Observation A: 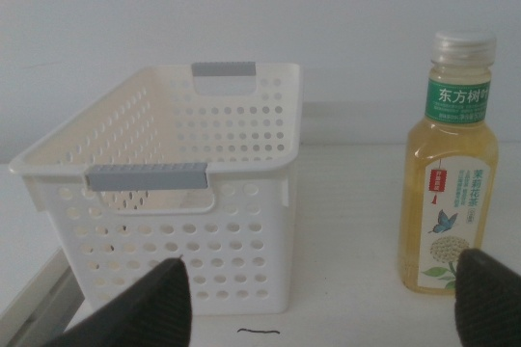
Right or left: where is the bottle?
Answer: right
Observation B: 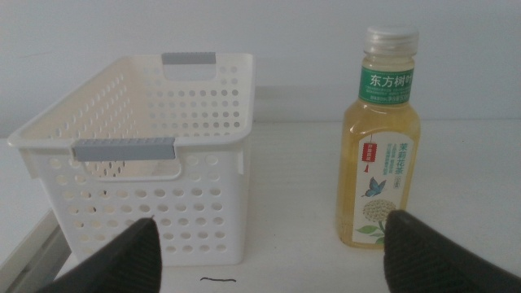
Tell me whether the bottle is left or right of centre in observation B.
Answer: right
